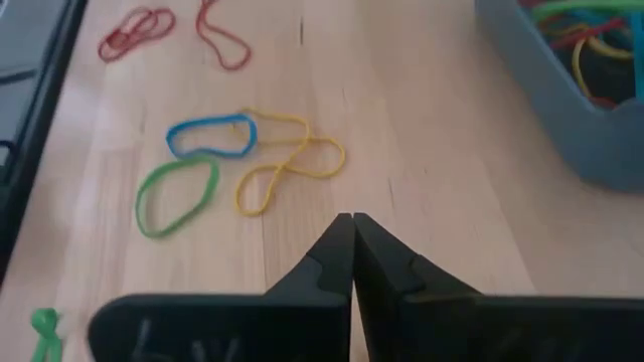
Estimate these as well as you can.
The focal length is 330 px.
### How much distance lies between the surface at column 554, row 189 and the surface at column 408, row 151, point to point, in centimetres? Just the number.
8.4

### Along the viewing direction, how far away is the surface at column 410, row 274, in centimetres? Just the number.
6.7

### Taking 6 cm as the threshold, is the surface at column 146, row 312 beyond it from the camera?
no

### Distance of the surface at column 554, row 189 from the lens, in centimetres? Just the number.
18.3

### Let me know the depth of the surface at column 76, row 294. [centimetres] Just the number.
20.5

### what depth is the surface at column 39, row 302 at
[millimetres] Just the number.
207

